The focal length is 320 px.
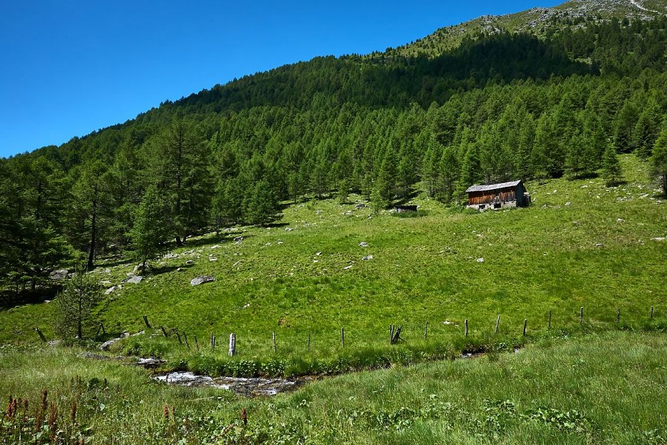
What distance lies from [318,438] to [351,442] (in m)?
0.82

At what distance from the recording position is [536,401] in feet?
22.5

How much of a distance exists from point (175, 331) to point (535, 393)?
75.3 ft

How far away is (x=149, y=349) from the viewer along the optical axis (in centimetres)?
2036

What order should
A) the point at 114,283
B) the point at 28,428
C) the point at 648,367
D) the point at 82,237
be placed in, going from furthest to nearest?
1. the point at 82,237
2. the point at 114,283
3. the point at 648,367
4. the point at 28,428

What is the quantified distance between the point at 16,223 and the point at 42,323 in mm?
19322

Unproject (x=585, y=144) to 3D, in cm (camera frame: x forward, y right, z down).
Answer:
(5963, 5099, -1551)

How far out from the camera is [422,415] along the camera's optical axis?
21.9 ft

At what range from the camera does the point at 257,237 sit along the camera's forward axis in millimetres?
50424

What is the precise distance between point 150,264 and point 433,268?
34.1 meters

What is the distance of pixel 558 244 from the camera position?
1288 inches

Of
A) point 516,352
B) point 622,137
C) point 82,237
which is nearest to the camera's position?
point 516,352

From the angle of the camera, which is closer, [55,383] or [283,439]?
[283,439]

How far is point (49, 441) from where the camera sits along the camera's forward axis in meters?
5.04

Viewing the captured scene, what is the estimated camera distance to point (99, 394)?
9021 mm

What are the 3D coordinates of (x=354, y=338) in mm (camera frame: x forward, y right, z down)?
(19313, 1469, 7289)

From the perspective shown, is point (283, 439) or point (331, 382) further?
point (331, 382)

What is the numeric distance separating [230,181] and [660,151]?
83168mm

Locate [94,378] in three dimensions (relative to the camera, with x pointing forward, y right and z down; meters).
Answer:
(10.67, -7.42, 5.00)

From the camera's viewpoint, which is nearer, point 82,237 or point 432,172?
point 82,237

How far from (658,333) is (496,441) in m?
19.3

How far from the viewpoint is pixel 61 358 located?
49.5 ft

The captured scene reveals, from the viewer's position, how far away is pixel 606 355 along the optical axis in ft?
36.3
